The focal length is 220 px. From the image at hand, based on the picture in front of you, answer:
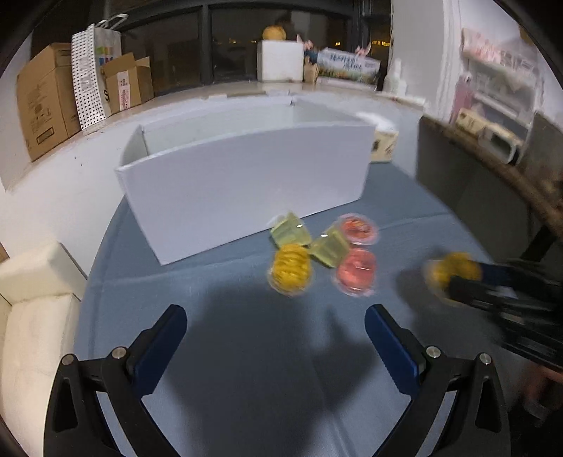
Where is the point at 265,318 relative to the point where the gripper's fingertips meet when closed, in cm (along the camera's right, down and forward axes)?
(-1.0, 2.8, 4.4)

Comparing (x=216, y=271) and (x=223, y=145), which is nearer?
(x=223, y=145)

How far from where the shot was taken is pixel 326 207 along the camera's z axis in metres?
0.27

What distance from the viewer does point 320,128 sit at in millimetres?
186

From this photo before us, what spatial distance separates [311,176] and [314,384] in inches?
7.88

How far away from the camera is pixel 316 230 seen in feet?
0.82

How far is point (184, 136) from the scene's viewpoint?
0.982ft

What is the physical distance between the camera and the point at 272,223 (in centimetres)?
24.7

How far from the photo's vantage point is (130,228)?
0.25 metres

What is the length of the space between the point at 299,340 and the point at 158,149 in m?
0.34

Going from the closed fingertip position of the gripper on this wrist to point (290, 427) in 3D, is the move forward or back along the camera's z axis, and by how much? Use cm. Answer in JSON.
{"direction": "back", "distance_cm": 2.0}

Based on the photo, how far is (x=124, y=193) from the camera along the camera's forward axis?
0.466 feet

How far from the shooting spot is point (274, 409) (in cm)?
12.1

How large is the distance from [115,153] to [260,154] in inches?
16.06

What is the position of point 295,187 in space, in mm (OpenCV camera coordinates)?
(19, -60, 226)

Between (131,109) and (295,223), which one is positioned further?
(131,109)

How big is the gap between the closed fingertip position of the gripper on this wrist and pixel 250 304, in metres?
0.06

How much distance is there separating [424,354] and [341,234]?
6.02 inches

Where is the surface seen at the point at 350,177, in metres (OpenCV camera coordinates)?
(0.093, -0.084, 0.256)

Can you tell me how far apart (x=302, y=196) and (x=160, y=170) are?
0.498ft

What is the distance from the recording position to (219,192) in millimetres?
187

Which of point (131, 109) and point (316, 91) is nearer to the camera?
point (316, 91)

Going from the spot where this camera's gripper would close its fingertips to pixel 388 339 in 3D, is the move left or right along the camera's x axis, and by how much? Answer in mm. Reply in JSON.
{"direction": "right", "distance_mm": 49}

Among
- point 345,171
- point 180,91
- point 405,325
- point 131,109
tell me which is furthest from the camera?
point 180,91

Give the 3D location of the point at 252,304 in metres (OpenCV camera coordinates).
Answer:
(-0.022, 0.054, 0.183)

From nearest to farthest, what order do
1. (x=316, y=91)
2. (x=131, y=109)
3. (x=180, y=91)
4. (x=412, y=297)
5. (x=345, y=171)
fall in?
(x=412, y=297) < (x=345, y=171) < (x=316, y=91) < (x=131, y=109) < (x=180, y=91)

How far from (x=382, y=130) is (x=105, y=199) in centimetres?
65.0
